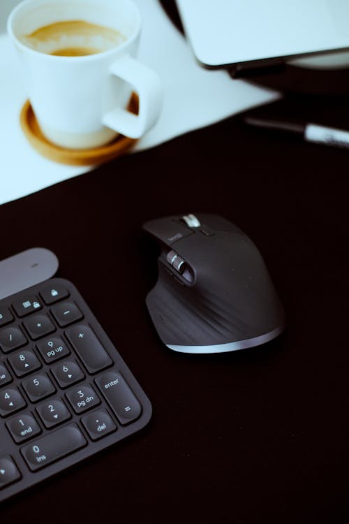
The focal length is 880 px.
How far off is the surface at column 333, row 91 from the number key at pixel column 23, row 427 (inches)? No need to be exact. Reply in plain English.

Around 15 inches.

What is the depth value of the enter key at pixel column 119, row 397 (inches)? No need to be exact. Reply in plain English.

20 inches or so.

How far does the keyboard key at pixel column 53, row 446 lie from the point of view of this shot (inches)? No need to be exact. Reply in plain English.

Approximately 19 inches.

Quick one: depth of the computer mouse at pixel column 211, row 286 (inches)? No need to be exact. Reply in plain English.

The computer mouse at pixel column 211, row 286 sits about 21 inches away.

